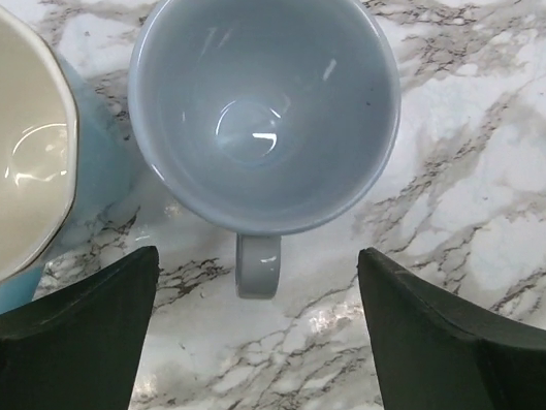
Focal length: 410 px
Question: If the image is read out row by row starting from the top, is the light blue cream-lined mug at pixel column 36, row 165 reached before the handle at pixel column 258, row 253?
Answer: yes

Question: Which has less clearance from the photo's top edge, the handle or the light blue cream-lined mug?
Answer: the light blue cream-lined mug

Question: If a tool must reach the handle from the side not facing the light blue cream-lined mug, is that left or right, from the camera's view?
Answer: right

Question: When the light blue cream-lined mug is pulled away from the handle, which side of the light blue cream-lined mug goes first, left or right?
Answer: left

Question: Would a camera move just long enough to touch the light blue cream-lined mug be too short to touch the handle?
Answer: no

